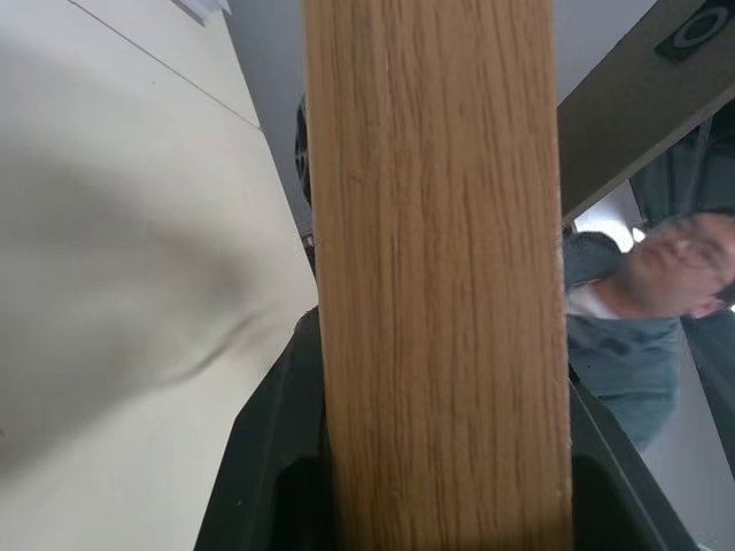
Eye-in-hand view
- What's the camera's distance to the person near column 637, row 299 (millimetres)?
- approx. 907 mm
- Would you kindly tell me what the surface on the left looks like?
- It is a plain, pale cream-coloured surface with a thin dark line across it near the top.
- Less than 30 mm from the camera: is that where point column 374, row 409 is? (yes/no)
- no
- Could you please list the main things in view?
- Wood-grained piece, dark gripper parts, pale surface, greyish beam, person
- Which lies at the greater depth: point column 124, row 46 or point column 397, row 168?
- point column 124, row 46
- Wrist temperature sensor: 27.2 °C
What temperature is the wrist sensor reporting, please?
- 27.2 °C
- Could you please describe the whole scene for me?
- A wood-grained piece fills the middle of the view, running from top to bottom, with dark gripper parts near the lower edge. To the left is a plain pale surface with a shadow across it. On the right, a blurry person wearing glasses appears sideways in the background, below a greyish beam.
